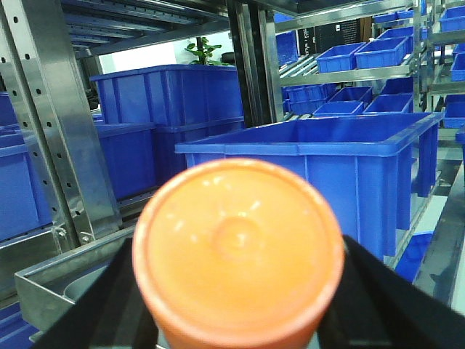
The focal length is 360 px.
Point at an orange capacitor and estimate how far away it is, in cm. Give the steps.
Location: (239, 248)
Endpoints: (132, 253), (344, 253)
Size in the image = 344 - 132 = 212 px
Real size ≈ 5.0 cm
Distance from the camera = focal length * real size / size in the image = 360 * 5.0 / 212 = 8.5 cm
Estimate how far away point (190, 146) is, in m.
0.628
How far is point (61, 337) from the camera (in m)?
0.072
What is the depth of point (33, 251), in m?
0.635
